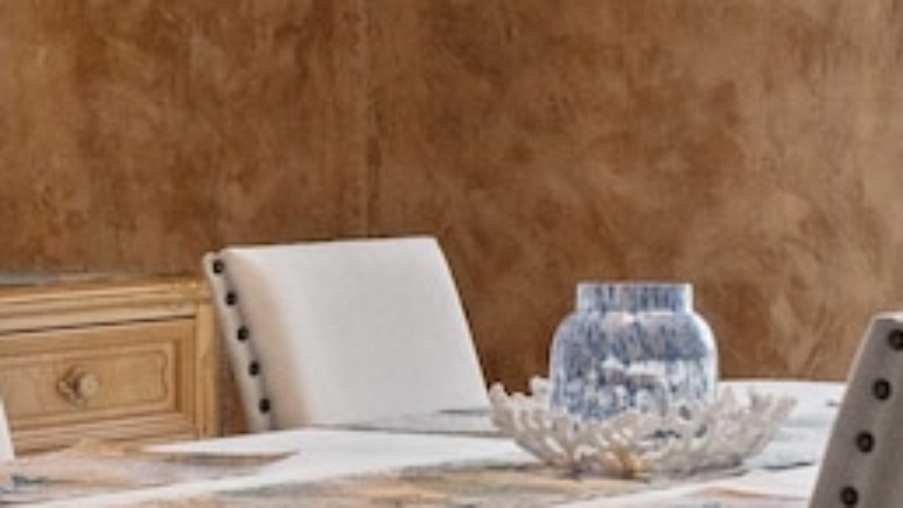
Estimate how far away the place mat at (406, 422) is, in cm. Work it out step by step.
Endpoints: (336, 422), (494, 422)
Physical size ≈ 20.5 cm
Size in the image = 494 - 336 = 158 px
Focal length ≈ 2950 px
Distance = focal length × physical size / size in the image = 2950 × 20.5 / 158 = 382.8 cm
